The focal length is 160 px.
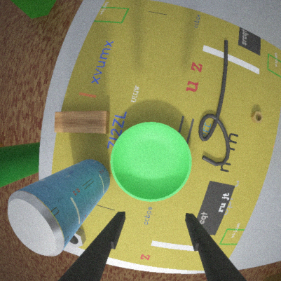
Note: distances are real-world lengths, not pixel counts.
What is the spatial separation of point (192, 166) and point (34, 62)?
1456 millimetres

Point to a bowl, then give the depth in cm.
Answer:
(150, 161), 20.1 cm

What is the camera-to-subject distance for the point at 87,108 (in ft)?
0.684

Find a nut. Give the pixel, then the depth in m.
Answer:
(81,238), 0.204 m

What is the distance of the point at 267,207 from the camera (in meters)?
0.195

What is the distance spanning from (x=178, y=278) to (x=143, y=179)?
4.879ft

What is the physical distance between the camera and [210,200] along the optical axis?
202 mm

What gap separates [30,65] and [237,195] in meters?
1.547

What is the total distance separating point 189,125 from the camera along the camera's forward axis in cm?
19.9

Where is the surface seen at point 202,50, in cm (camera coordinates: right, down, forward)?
(8.3, -12.8, 19.1)

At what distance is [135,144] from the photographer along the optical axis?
0.201m

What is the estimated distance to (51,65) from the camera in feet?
3.367

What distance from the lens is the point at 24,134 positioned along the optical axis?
3.532 feet

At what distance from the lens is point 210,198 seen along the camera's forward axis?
0.202 meters

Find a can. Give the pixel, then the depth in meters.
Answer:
(57, 206), 0.090 meters

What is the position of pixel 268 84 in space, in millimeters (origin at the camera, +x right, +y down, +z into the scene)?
(196, -91, 184)

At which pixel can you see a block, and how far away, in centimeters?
(82, 122), 19.4 centimeters

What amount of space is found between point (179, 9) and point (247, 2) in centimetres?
15.1
